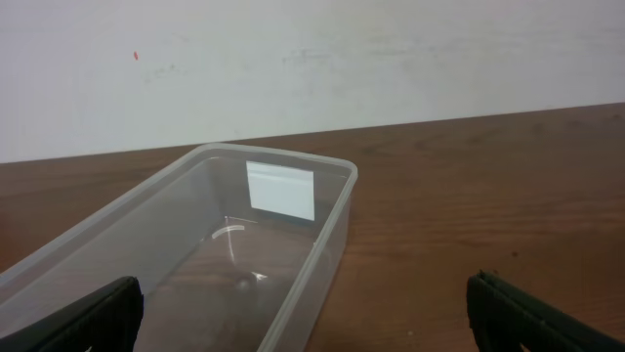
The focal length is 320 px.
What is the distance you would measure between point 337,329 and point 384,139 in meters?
0.385

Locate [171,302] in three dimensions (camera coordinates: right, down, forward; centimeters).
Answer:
(-13.4, 11.7, 29.3)

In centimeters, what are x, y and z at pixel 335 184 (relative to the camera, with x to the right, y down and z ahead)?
(2.1, 0.8, 32.9)

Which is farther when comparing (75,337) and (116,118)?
(116,118)

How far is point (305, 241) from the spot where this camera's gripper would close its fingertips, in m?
0.267

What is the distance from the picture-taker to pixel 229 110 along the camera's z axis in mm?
574

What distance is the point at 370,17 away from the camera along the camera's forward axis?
0.525 metres

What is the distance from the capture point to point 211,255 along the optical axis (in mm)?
344

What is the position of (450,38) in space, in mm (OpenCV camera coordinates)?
(240, -245, 560)

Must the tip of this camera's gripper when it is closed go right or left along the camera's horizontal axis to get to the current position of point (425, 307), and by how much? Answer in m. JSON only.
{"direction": "right", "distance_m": 0.098}

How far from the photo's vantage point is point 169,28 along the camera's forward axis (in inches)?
19.69

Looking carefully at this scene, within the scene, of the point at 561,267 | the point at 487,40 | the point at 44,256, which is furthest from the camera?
the point at 487,40

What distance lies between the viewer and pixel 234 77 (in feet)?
1.795

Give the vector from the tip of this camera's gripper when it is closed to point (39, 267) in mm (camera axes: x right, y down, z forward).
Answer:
(-193, 30, 125)

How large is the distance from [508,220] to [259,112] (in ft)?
1.399

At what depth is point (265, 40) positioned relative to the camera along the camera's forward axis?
0.524 m

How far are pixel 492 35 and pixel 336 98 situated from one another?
302 millimetres

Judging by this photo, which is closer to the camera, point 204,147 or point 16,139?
point 204,147

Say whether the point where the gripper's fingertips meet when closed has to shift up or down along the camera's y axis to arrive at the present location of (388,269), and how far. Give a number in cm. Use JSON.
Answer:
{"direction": "down", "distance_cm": 5.9}

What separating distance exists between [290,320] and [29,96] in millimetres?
603

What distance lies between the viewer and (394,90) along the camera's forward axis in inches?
23.35

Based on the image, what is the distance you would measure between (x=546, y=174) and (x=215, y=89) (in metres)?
0.542

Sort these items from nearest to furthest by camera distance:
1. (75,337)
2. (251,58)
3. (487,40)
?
(75,337) < (251,58) < (487,40)

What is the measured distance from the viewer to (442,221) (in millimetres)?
379

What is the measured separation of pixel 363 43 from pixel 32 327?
56.3cm

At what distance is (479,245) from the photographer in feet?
1.119

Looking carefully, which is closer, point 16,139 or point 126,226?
point 126,226
